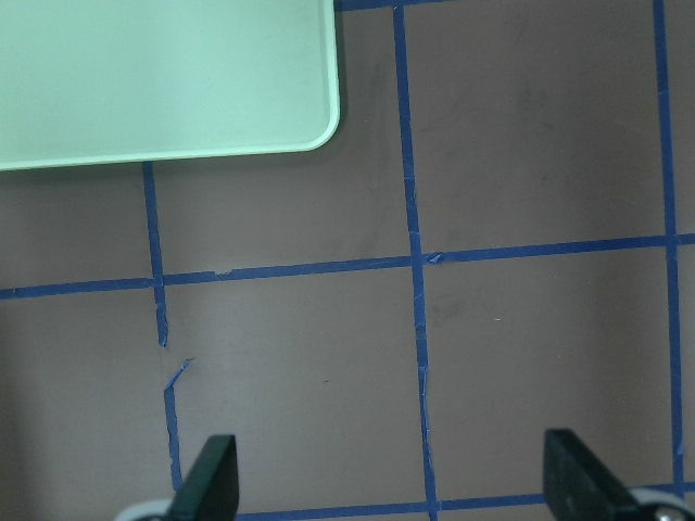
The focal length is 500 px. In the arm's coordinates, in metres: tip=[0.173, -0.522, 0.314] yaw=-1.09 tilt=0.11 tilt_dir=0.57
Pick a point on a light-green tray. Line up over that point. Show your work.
Light-green tray: pixel (110, 80)
Where the gripper would land: (369, 325)
Gap right in the picture ≈ -0.233 m
Gap up in the picture ≈ 0.233 m
Picture right, in the arm's axes = (cos(yaw), sin(yaw)) = (cos(-1.09), sin(-1.09)) = (0.462, -0.887)
Picture up, in the arm's axes = (-sin(yaw), cos(yaw)) = (0.887, 0.462)
Move = gap right × picture right + gap up × picture up = -0.233 × (0.462, -0.887) + 0.233 × (0.887, 0.462) = (0.099, 0.314) m
Goal = tip + move = (0.173, -0.522) + (0.099, 0.314) = (0.272, -0.208) m
Length of the move = √(0.099² + 0.314²) = 0.329 m
Lined up before the move (within 0.02 m)? 0.329 ≥ 0.02, so no
